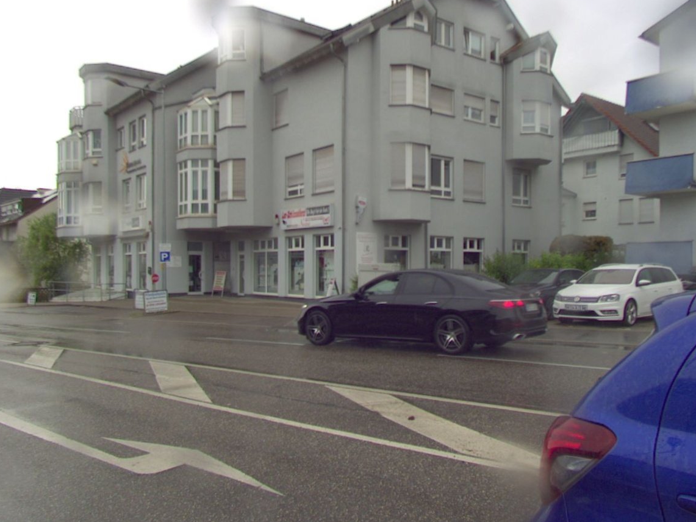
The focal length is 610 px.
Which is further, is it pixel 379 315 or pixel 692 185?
pixel 692 185

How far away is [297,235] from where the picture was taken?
80.6 ft

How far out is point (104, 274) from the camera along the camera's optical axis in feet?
113

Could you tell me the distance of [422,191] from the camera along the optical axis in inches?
891

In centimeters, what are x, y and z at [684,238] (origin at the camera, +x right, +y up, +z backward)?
(1108, 71, -2023)

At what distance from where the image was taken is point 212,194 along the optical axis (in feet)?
89.0

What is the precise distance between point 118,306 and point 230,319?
10318mm

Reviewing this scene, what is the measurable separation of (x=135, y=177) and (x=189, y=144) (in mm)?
4903

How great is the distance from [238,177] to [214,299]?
20.5ft

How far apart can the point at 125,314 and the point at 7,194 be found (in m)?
58.5

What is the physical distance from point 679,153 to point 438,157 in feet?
28.5

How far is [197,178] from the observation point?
1071 inches

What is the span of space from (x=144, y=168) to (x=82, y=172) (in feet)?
21.6

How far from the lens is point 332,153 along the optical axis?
22.8 metres

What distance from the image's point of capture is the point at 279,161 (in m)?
25.7

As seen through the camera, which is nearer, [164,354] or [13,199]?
[164,354]

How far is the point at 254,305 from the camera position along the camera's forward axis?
25.0 metres

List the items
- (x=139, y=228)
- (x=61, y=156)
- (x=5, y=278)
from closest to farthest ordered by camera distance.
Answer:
(x=139, y=228)
(x=61, y=156)
(x=5, y=278)

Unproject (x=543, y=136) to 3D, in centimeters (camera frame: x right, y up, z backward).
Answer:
(872, 537, -2731)

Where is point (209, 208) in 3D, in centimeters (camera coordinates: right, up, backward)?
(-618, 228, -2709)

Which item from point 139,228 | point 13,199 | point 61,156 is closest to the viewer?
point 139,228

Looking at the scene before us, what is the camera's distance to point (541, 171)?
2937cm

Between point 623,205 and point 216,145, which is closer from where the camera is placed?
point 216,145
